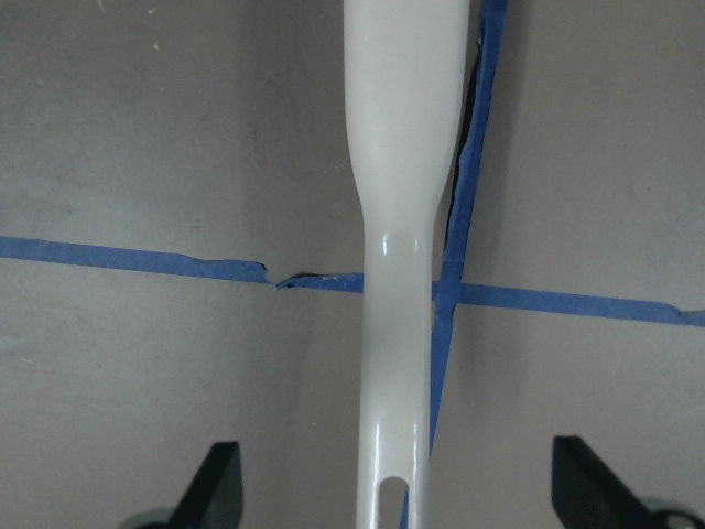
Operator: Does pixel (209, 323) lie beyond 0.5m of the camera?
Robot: Nope.
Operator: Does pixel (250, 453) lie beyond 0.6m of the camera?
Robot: Nope.
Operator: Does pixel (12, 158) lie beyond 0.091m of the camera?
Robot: Yep.
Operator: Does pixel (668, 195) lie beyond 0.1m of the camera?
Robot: Yep.
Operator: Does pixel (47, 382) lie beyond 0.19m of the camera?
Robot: Yep.
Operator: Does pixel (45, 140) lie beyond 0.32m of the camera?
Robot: Nope.
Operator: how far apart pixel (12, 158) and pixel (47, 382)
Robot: They're about 0.109m apart.
